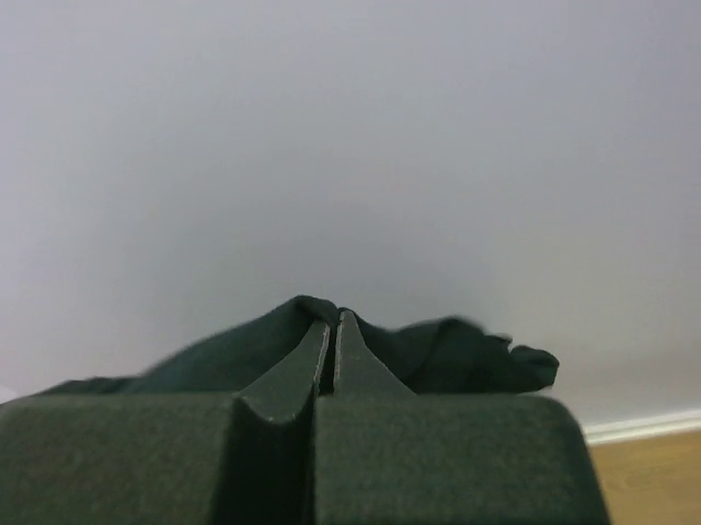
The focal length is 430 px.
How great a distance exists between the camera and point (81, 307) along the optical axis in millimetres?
580

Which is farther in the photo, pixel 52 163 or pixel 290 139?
pixel 52 163

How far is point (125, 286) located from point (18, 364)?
31.7cm

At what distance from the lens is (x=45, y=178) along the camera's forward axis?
0.455 meters

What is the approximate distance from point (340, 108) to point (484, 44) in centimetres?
12.8

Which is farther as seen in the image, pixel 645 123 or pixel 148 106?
pixel 148 106

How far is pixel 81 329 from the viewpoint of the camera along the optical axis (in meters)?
0.609

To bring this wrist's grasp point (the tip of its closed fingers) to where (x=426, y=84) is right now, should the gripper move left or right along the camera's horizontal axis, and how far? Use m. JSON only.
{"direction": "right", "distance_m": 0.068}

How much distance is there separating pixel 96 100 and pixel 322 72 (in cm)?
21.6

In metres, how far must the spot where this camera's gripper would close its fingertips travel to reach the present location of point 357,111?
0.278

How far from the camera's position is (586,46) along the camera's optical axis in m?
0.331

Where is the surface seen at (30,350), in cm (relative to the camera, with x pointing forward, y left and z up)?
(65.6, 50.0, -13.3)

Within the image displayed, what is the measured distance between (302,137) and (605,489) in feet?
1.891

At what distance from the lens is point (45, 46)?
0.372 meters

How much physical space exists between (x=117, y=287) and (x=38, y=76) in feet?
0.842

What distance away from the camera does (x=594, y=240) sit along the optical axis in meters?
0.428

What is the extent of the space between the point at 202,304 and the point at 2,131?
27.2cm

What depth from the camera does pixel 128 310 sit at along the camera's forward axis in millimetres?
571

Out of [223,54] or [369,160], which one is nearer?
[223,54]

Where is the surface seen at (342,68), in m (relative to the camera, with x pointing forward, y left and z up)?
(0.359, 0.009, 0.165)

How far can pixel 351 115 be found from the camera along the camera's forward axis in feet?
1.251

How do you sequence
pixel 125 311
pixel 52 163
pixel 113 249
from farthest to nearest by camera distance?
1. pixel 125 311
2. pixel 113 249
3. pixel 52 163

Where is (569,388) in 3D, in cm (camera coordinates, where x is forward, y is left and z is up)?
(56.8, -28.7, -16.5)

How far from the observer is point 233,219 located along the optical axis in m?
0.464

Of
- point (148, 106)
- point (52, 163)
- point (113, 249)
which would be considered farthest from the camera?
point (113, 249)

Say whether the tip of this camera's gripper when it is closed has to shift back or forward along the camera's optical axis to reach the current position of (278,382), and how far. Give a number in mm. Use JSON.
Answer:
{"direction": "back", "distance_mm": 62}

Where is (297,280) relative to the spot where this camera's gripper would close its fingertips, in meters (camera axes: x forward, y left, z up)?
(0.357, 0.060, 0.001)
